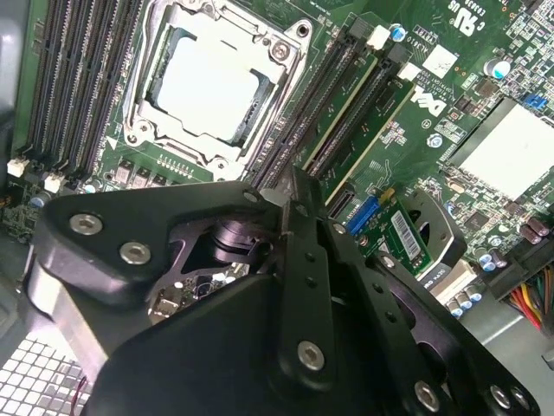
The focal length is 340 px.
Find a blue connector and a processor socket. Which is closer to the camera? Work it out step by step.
Blue connector: pixel (368, 208), depth ≈ 20.6 cm
Processor socket: pixel (222, 71), depth ≈ 16.7 cm
Depths: 16.7 < 20.6
Closer: processor socket
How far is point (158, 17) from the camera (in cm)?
15.7
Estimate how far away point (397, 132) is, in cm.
18.8
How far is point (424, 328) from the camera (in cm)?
10.5
